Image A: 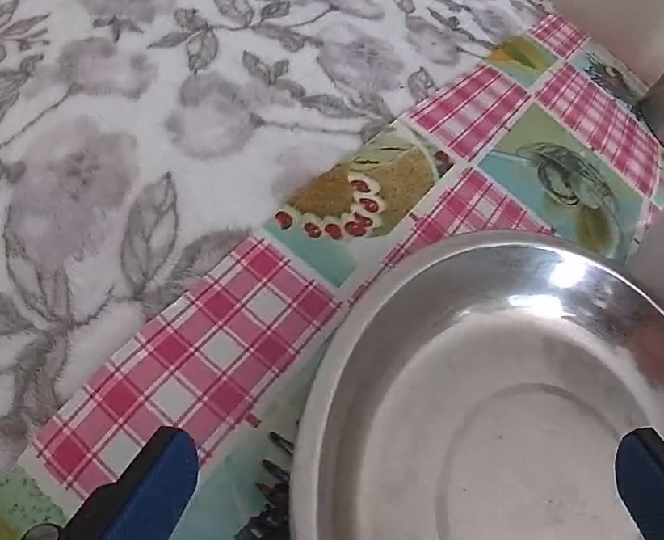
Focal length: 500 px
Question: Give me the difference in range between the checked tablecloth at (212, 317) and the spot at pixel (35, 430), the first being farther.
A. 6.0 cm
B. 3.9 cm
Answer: B. 3.9 cm

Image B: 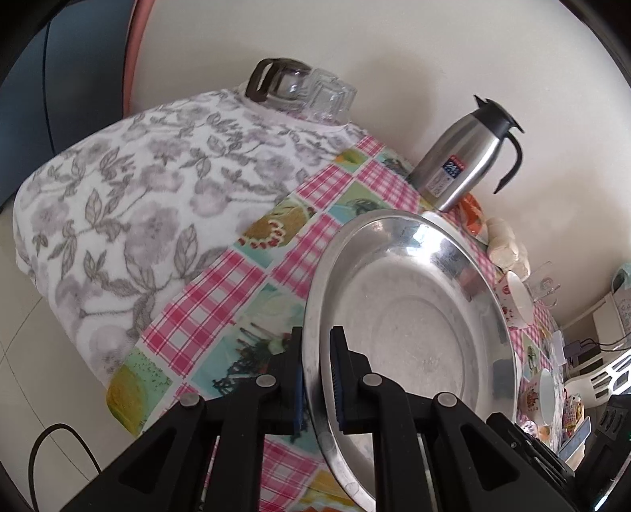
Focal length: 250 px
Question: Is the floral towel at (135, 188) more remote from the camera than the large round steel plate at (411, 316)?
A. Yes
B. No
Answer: A. Yes

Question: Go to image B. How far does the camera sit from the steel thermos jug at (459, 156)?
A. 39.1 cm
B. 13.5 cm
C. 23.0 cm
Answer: A. 39.1 cm

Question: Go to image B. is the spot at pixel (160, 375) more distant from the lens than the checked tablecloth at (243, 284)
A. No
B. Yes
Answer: A. No

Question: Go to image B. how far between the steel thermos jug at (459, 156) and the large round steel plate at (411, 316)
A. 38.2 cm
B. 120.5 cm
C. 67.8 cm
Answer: A. 38.2 cm

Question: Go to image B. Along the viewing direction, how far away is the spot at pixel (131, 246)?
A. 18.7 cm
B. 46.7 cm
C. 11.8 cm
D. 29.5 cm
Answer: A. 18.7 cm

